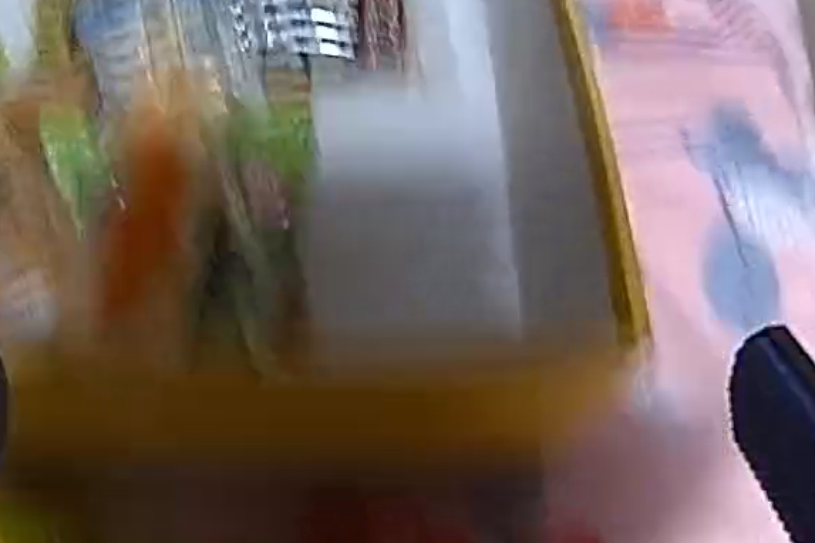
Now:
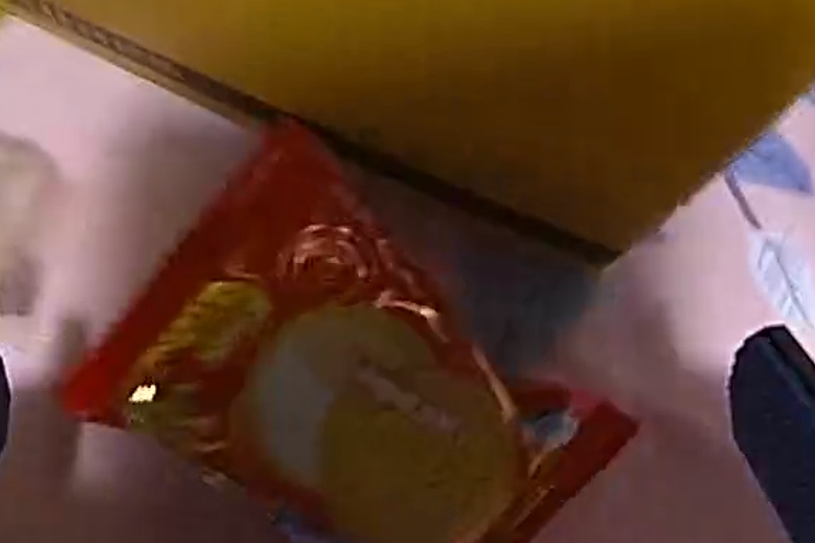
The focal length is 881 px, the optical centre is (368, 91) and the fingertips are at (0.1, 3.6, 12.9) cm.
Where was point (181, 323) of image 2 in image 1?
out of view
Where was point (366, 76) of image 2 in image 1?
[346, 448]
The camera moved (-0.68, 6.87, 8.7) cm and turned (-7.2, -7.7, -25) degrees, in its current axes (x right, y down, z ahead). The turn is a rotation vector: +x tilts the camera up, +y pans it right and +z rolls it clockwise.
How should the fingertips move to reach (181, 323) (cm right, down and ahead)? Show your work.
Same point in image 1: out of view, so can't triangulate
Estimated depth: about 13.8 cm
Right of the camera: about -3.1 cm
Down from the camera: about 3.8 cm
From the fingertips = (right, down, depth) - fingertips = (-3.1, 3.8, 13.8) - (0.1, 3.6, 12.9) = (-3.2, 0.2, 0.9) cm
Between the fingers? maybe
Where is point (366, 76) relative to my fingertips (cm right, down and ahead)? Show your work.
Same point in image 1: (346, 448)
Lens distortion: too large to triangulate
Estimated depth: about 13.9 cm
Right of the camera = (x - centre x) * depth / focal length = (366 - 368) * 13.9 / 881 = 0.0 cm
Down from the camera = (y - centre y) * depth / focal length = (76 - 91) * 13.9 / 881 = -0.2 cm
From the fingertips = (right, down, depth) - fingertips = (0.0, -0.2, 13.9) - (0.1, 3.6, 12.9) = (-0.1, -3.8, 1.0) cm
Between the fingers? no
